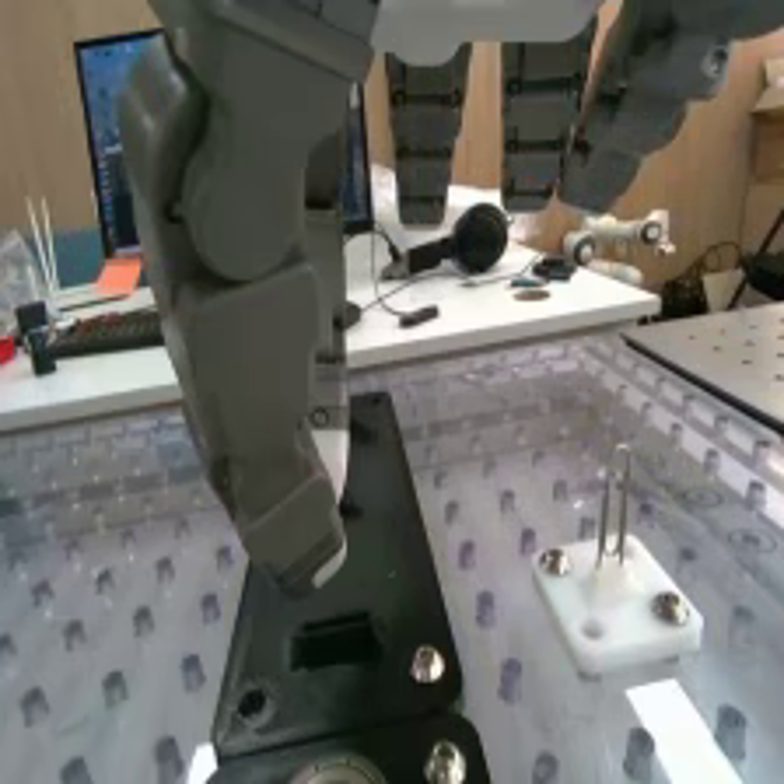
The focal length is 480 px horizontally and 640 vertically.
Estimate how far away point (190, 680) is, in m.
0.153
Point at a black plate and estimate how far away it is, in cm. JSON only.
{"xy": [358, 579], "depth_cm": 17.0}
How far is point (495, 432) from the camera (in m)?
0.267
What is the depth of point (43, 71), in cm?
233.5
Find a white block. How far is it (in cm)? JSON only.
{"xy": [617, 603], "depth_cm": 15.0}
